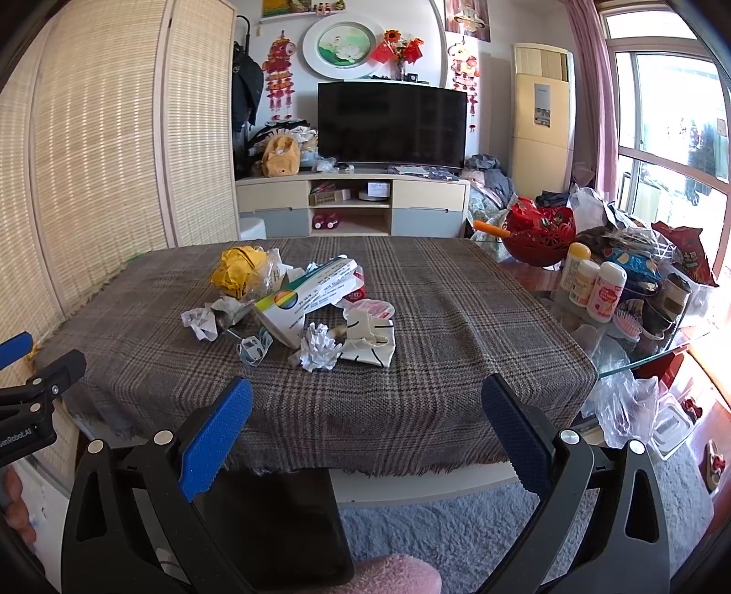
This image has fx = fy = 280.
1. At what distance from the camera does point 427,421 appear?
27.3 centimetres
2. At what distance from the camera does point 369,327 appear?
33.0 centimetres
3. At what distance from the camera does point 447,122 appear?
170.1 centimetres
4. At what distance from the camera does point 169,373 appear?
28.3 centimetres
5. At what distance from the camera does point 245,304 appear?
35.1 centimetres
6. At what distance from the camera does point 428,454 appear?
31.6 centimetres
